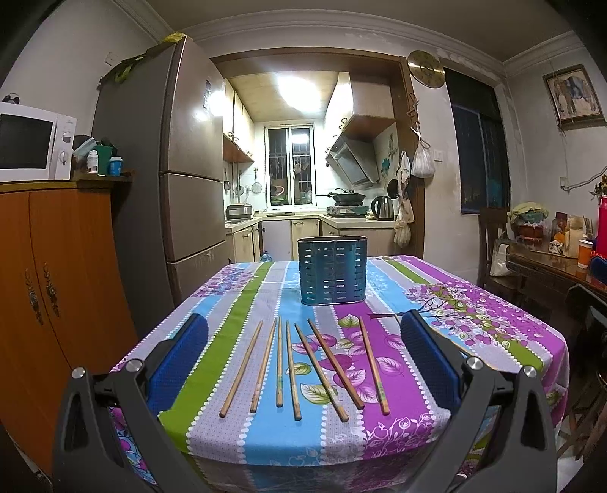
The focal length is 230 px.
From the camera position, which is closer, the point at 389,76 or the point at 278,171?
the point at 389,76

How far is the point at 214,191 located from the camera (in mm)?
1234

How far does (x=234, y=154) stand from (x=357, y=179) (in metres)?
1.589

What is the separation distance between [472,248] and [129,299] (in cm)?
220.2

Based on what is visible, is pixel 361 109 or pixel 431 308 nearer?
pixel 431 308

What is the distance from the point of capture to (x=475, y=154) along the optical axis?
54.91 inches

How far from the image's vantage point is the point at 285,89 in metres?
2.237

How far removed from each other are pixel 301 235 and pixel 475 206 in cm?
219.9

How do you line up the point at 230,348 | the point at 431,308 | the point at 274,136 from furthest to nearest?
the point at 274,136 → the point at 431,308 → the point at 230,348

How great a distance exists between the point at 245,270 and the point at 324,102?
2797 millimetres

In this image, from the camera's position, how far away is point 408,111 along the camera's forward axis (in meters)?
1.297

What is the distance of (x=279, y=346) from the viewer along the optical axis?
0.344m

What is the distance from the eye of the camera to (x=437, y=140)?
1306mm

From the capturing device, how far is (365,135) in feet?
6.891

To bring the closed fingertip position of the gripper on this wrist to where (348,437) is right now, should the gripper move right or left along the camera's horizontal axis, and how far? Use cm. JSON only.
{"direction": "right", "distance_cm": 4.3}

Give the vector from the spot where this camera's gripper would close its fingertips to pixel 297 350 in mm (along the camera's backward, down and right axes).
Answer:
(-203, 117, -10)

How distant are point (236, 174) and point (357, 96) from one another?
238.3 centimetres

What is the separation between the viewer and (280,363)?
0.998 feet

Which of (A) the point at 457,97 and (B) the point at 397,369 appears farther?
(A) the point at 457,97

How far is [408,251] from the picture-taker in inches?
62.57

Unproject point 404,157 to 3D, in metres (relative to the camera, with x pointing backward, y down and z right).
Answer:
(-1.441, -0.658, 0.706)

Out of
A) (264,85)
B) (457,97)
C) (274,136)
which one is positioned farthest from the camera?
(274,136)

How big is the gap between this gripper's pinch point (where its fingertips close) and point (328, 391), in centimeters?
17.4

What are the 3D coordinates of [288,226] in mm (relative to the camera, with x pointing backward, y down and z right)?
(-3143, -330, -215)

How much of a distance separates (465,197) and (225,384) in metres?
1.874

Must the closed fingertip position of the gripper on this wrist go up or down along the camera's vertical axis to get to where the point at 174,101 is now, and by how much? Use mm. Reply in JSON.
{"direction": "up", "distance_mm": 667}

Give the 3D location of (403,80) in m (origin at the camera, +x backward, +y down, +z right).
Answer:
(-1.234, -1.240, 0.717)
